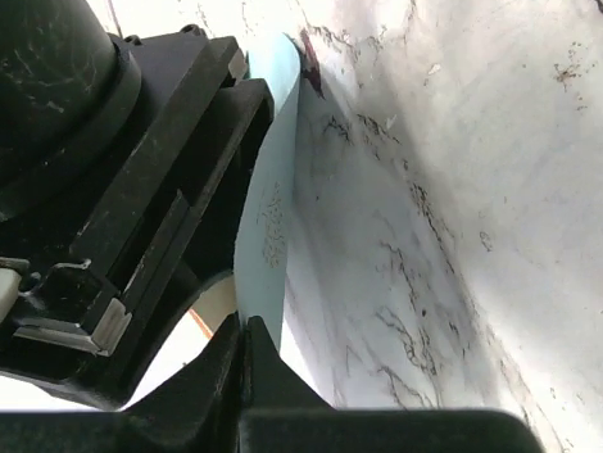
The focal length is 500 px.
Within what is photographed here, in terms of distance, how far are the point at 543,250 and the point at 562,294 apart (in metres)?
0.012

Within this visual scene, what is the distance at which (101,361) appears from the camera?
100 millimetres

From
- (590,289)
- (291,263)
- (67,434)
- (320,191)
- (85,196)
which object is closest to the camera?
(67,434)

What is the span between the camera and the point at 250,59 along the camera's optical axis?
244mm

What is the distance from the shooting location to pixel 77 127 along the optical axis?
0.106 m

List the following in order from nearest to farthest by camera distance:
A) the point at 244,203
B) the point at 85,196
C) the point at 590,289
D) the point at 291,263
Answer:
the point at 85,196
the point at 590,289
the point at 244,203
the point at 291,263

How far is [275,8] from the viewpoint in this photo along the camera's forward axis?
0.724 ft

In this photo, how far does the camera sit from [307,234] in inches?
9.58

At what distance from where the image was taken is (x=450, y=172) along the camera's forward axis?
15.3 centimetres

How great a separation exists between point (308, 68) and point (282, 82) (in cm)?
1.3

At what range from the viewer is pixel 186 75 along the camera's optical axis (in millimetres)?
123

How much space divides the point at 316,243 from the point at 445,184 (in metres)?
0.092

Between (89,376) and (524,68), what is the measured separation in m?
0.120

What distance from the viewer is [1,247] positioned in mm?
98

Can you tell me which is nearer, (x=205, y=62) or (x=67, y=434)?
(x=67, y=434)

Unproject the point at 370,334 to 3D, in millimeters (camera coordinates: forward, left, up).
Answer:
(214, -29, -46)

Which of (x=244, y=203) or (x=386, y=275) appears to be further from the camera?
(x=386, y=275)

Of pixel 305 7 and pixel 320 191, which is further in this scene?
pixel 320 191

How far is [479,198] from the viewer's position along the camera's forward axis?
0.478ft

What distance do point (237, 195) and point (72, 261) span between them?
77 millimetres

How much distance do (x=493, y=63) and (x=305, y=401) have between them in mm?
98

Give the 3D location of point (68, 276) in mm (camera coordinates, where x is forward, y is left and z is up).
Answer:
(93, 45, -9)

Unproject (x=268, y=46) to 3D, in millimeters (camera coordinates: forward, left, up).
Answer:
(228, 15, 79)
